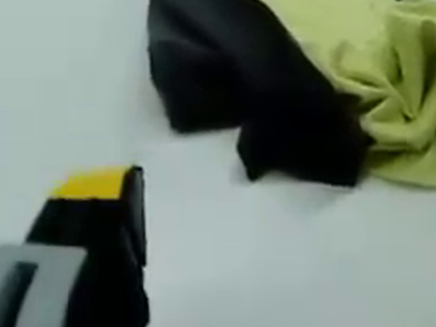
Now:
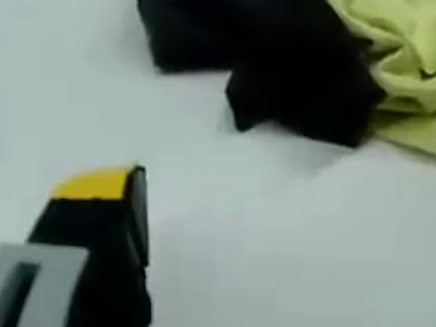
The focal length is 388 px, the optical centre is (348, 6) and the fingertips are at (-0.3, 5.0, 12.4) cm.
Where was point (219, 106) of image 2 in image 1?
[230, 161]
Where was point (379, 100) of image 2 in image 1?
[370, 145]
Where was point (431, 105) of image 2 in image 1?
[417, 143]
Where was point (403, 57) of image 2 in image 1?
[388, 107]
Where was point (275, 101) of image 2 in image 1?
[279, 153]
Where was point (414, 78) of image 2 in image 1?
[400, 123]
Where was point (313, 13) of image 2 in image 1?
[304, 75]
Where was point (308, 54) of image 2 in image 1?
[304, 112]
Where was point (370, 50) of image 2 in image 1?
[358, 104]
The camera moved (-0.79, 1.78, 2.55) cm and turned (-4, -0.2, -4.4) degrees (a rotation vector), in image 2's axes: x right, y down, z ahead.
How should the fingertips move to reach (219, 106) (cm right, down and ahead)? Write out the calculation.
Match in image 1: (230, 161)
Lens distortion: too large to triangulate
Estimated depth ~ 18.2 cm
Right of the camera ~ -6.5 cm
Down from the camera ~ 5.0 cm
From the fingertips = (right, down, depth) - fingertips = (-6.5, 5.0, 18.2) - (-0.3, 5.0, 12.4) = (-6.2, 0.0, 5.8) cm
Between the fingers? no
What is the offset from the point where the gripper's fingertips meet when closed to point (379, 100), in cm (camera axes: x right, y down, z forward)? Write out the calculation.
Match in image 1: (370, 145)
Lens distortion: small
With the camera's turn undone = (370, 145) rotated by (4, 0.2, 4.4) degrees = (361, 116)
Disparity in x = 361 - 379 = -18 px
Pixels from centre = 361 - 348 = 13 px
Depth = (focal length * move right - pixels from centre * move ahead) / disparity = (388 * (-0.79) - 13 * 2.55) / (-18) = (-306.52 - 33.15) / (-18) = -339.67 / (-18) = 18.9 cm
Right of the camera = (x - centre x) * depth / focal length = (379 - 348) * 18.9 / 388 = 1.5 cm
Down from the camera = (y - centre y) * depth / focal length = (100 - 6) * 18.9 / 388 = 4.6 cm
From the fingertips = (right, down, depth) - fingertips = (1.5, 4.6, 18.9) - (-0.3, 5.0, 12.4) = (1.8, -0.4, 6.5) cm
Between the fingers? no
